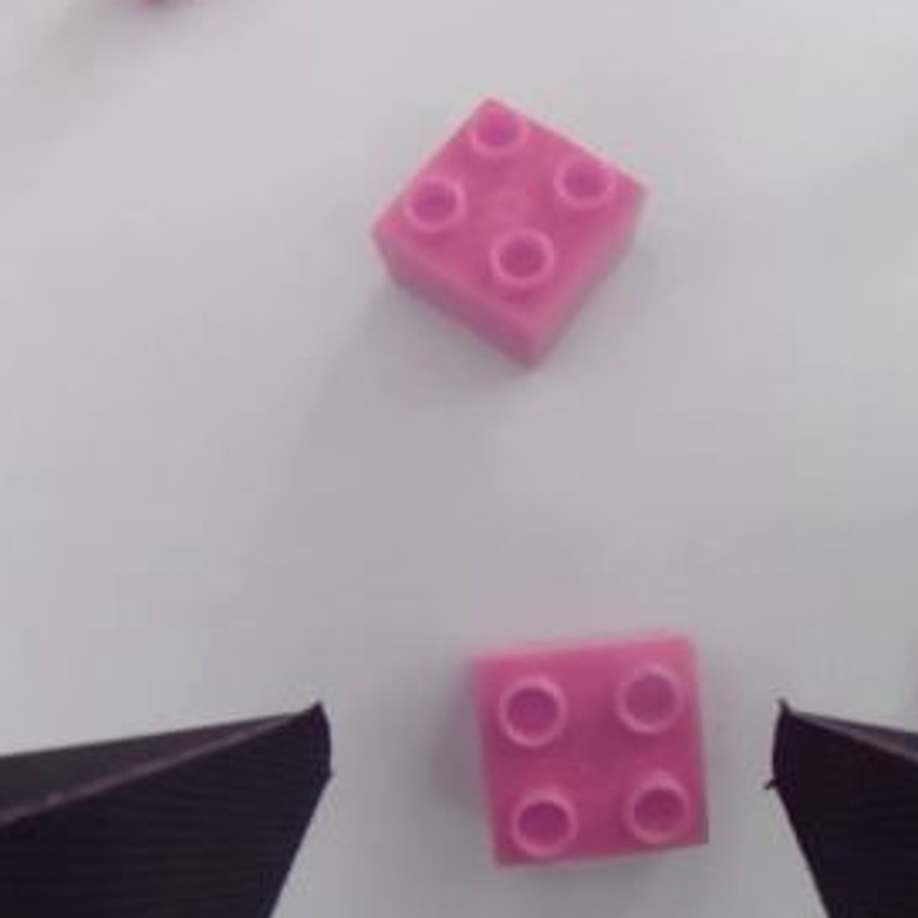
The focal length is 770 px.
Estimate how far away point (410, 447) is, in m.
0.125
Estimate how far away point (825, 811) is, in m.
0.085
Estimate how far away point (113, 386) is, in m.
0.125
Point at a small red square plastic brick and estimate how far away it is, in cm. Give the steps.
Position in the image: (592, 703)
Edges: (483, 761), (701, 738)
Span in the image = √((701 - 483)² + (761 - 738)²) = 219 px
Real span ≈ 3.1 cm
Depth = focal length · real span / span in the image = 770 · 3.1 / 219 = 10.9 cm
